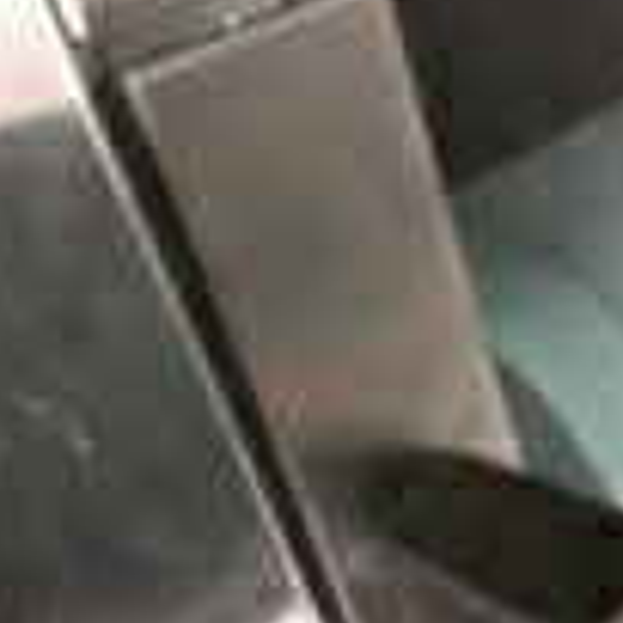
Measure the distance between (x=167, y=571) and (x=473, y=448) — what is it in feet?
0.151

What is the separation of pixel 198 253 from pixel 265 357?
0.045ft

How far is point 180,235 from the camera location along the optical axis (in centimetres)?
9.3

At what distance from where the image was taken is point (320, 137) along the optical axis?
10.0 centimetres

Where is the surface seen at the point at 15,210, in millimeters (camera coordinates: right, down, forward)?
(-34, -12, 111)

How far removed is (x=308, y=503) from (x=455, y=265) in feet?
0.110

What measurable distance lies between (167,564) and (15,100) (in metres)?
0.065

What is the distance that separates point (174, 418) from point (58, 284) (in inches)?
0.84

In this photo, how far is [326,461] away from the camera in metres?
0.106

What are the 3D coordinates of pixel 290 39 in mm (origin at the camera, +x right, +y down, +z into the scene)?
(-2, -28, 97)

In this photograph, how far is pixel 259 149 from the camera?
96 millimetres

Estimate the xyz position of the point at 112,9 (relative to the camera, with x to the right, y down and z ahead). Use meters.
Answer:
(-0.018, -0.027, 0.087)

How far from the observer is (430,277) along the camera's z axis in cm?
11.1

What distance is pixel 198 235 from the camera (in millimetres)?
93

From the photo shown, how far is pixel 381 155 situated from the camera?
0.344ft

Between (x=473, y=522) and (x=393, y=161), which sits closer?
(x=473, y=522)

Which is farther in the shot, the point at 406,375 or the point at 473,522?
the point at 406,375

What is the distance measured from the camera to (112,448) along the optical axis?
0.411 ft

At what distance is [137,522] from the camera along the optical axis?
0.427 ft

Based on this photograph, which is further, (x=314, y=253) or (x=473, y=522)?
(x=314, y=253)

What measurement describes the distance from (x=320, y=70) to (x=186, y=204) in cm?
2.1
